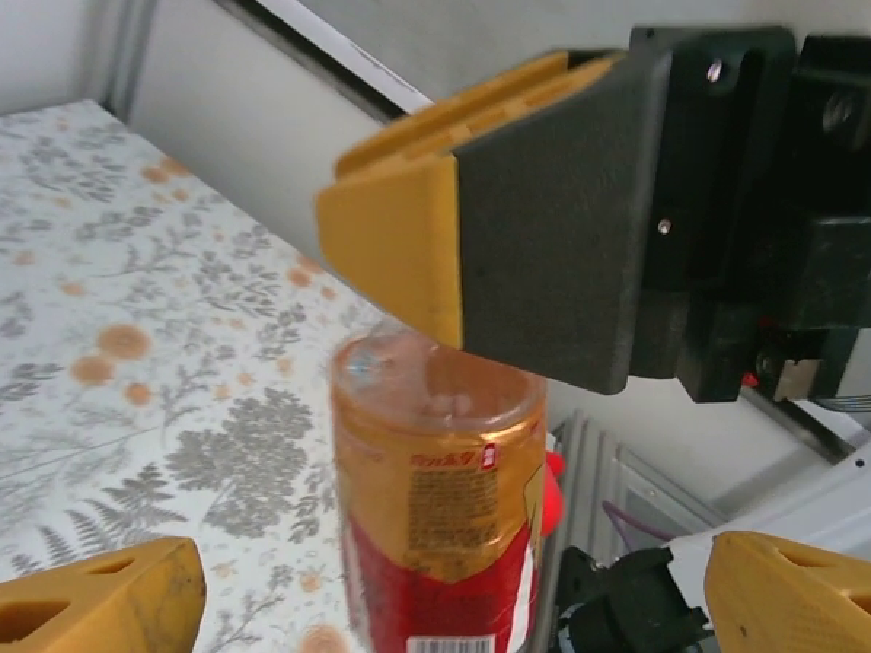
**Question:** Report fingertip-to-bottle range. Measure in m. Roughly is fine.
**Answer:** 0.05

